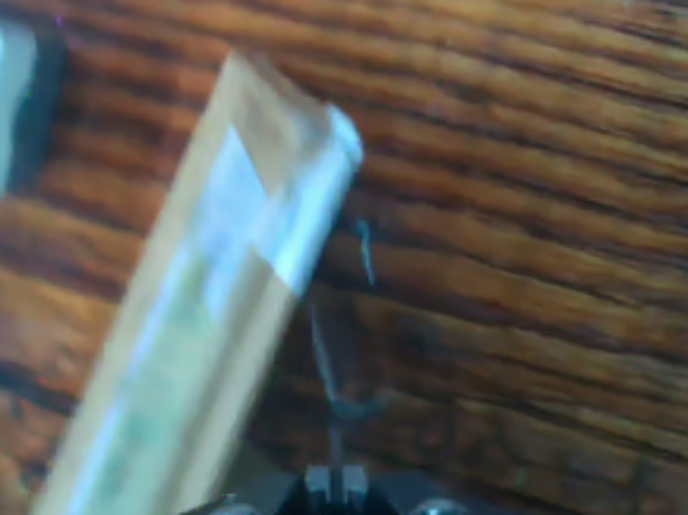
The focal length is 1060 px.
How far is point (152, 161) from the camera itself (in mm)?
522

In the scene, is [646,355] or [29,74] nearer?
[29,74]

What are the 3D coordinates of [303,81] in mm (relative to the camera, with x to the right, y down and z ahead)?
(-19, -85, 511)

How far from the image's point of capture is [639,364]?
52.2 cm

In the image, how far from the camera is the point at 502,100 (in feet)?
1.658

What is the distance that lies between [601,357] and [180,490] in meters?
0.291

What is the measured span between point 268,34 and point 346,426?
197 mm

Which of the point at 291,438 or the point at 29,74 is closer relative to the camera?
the point at 29,74

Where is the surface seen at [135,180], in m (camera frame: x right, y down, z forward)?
(-0.102, -0.038, 0.524)

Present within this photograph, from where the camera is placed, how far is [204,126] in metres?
0.501

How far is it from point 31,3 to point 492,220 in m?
0.247

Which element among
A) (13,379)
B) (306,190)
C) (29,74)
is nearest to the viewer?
(306,190)

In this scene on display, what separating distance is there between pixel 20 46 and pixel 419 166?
0.191 m

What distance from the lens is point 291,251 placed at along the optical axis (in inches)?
10.58

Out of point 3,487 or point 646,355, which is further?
point 3,487

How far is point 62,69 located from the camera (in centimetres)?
51.7

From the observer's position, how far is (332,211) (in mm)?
270

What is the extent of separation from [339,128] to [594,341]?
292 mm

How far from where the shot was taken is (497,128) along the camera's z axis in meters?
0.508

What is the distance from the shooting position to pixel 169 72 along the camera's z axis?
1.686 ft

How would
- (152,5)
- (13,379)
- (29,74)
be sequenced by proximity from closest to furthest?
(29,74) → (152,5) → (13,379)

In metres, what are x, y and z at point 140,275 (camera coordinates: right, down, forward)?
(-0.095, 0.008, 0.503)

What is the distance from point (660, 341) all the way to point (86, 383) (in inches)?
11.18
